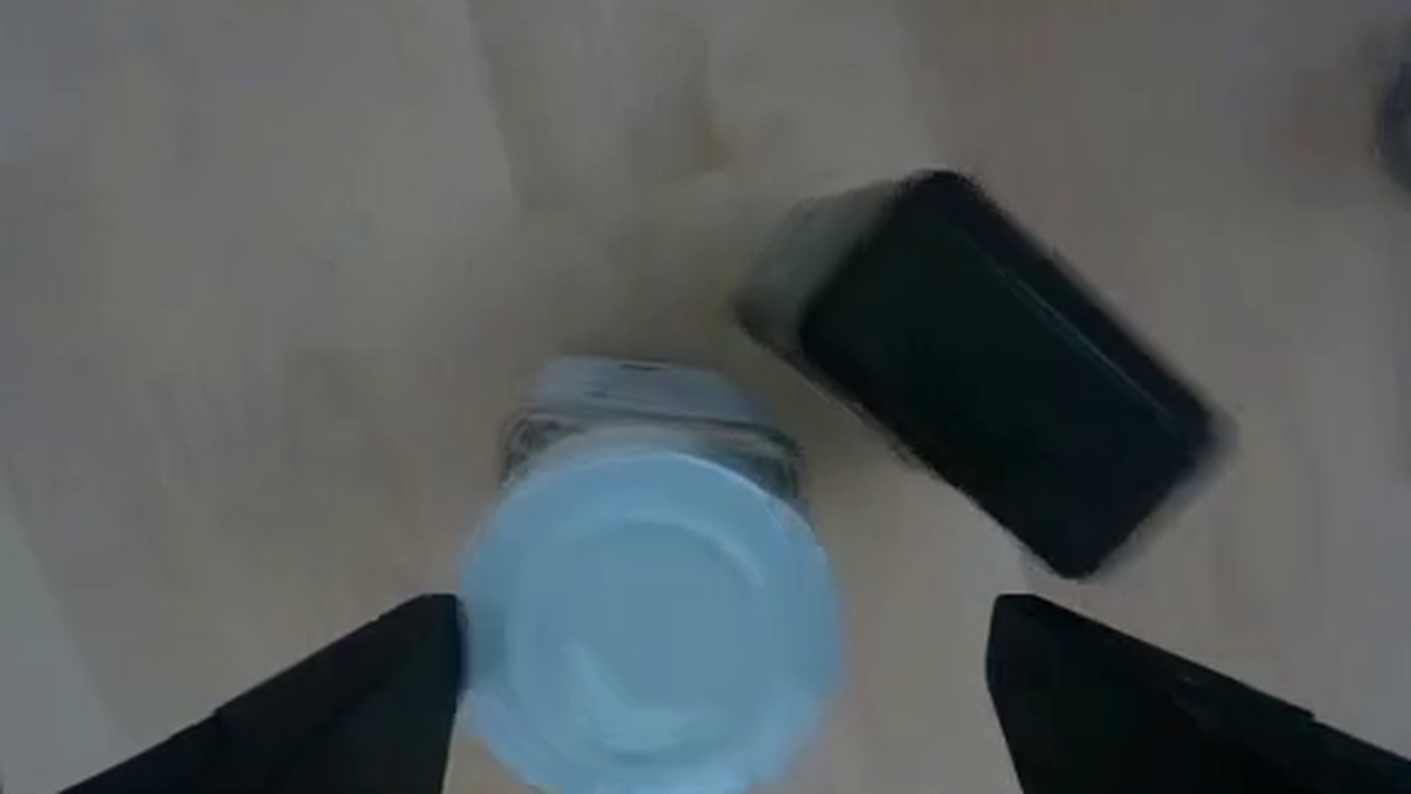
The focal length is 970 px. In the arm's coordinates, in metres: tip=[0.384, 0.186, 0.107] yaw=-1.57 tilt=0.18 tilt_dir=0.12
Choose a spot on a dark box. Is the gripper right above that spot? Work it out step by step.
Dark box: at (979, 368)
Going straight down, the gripper lands at: (731, 633)
Gap right in the picture: about 0.033 m
Gap up in the picture: about 0.028 m
Picture right, in the arm's axes = (cos(yaw), sin(yaw)) = (cos(-1.57), sin(-1.57)) = (0.001, -1.000)
Picture up, in the arm's axes = (-sin(yaw), cos(yaw)) = (1.000, 0.001)
Move = gap right * picture right + gap up * picture up = 0.033 * (0.001, -1.000) + 0.028 * (1.000, 0.001) = (0.028, -0.033) m
Goal = tip + move = (0.384, 0.186) + (0.028, -0.033) = (0.412, 0.153) m
Length of the move = sqrt(0.028^2 + (-0.033)^2) = 0.043 m
Lined up (within 0.02 m)? 0.043 >= 0.02, so no
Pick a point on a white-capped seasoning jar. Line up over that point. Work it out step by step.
White-capped seasoning jar: at (648, 619)
Going straight down, the gripper lands at: (731, 633)
Gap right in the picture: about -0.009 m
Gap up in the picture: about 0.003 m
Picture right, in the arm's axes = (cos(yaw), sin(yaw)) = (cos(-1.57), sin(-1.57)) = (0.001, -1.000)
Picture up, in the arm's axes = (-sin(yaw), cos(yaw)) = (1.000, 0.001)
Move = gap right * picture right + gap up * picture up = -0.009 * (0.001, -1.000) + 0.003 * (1.000, 0.001) = (0.003, 0.009) m
Goal = tip + move = (0.384, 0.186) + (0.003, 0.009) = (0.387, 0.195) m
Length of the move = sqrt(0.003^2 + 0.009^2) = 0.009 m
Already lined up (within 0.02 m)? 0.009 < 0.02, so yes
